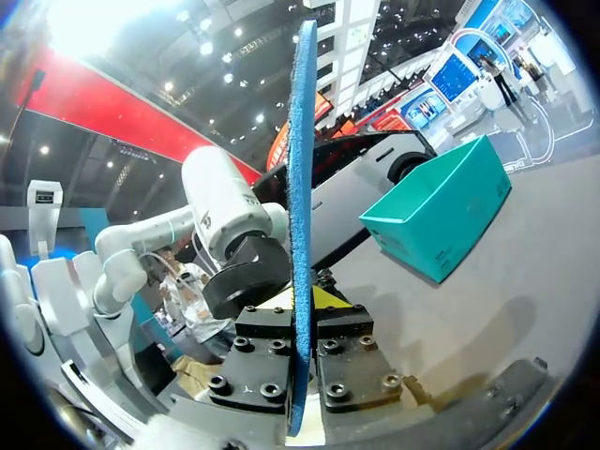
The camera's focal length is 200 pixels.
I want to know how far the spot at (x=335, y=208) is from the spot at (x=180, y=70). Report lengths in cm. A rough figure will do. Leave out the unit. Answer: 520
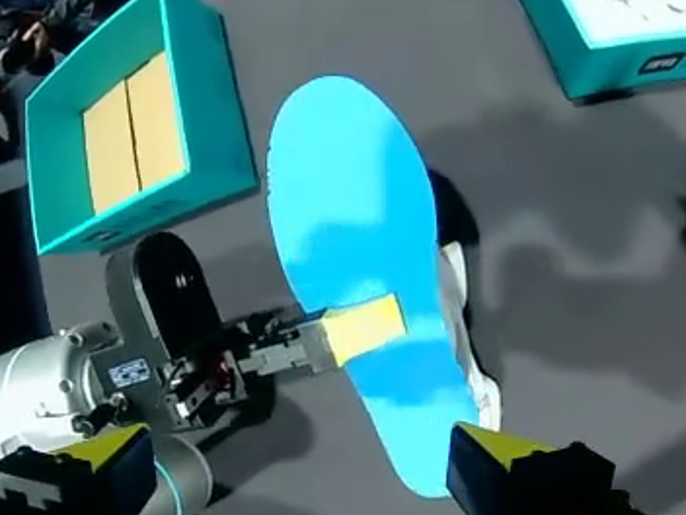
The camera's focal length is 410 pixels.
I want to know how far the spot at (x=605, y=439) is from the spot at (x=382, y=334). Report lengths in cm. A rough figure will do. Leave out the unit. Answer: 40
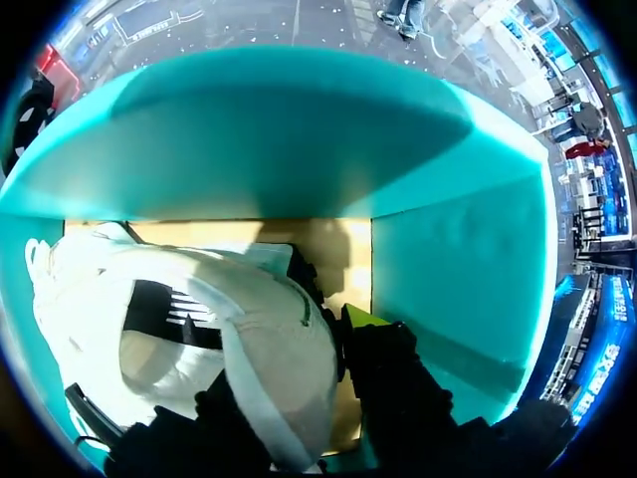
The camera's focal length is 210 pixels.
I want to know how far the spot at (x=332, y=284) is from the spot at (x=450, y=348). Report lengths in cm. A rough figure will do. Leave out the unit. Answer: 10
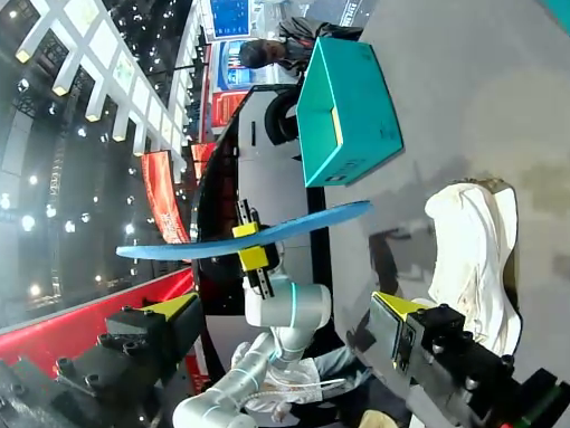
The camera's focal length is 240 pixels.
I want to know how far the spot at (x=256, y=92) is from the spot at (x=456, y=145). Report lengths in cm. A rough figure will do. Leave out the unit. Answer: 307
